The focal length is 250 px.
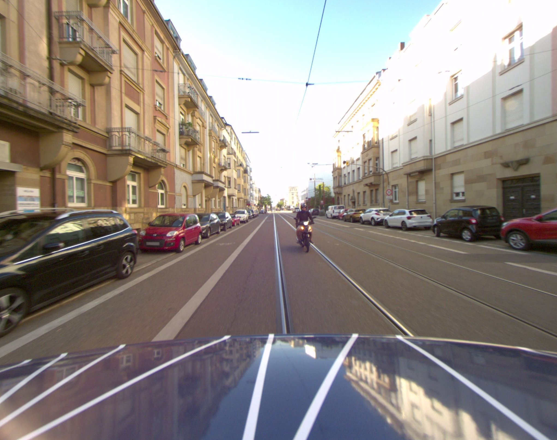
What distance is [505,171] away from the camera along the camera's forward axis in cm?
1344

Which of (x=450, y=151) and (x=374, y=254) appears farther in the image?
(x=450, y=151)

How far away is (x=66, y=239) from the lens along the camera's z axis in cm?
559

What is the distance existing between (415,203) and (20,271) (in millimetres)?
24317

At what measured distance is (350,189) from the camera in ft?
133

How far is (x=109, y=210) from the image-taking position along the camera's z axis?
36.9 feet

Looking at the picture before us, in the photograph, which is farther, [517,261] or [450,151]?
[450,151]

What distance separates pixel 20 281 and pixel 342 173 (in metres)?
44.7

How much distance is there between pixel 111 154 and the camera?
1084 centimetres

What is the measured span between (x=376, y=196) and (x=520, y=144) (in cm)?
1793

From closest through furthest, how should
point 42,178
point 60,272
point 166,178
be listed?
point 60,272
point 42,178
point 166,178

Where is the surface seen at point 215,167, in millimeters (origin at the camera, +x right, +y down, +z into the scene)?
(-8130, -6743, 31248)

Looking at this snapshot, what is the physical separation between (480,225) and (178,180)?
19.1 metres

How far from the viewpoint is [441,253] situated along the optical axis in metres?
9.07

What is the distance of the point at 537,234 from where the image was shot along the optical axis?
8.19 metres

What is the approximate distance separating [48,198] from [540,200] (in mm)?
20288

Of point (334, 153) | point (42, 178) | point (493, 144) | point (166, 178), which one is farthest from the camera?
point (334, 153)

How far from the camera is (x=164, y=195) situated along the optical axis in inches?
690

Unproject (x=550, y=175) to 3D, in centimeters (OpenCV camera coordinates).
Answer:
(1207, -199, 1132)

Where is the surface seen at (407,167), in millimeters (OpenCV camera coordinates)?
(11251, -4642, 21939)

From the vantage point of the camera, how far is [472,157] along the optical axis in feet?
51.0

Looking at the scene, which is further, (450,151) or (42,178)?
(450,151)

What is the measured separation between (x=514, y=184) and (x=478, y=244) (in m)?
5.78
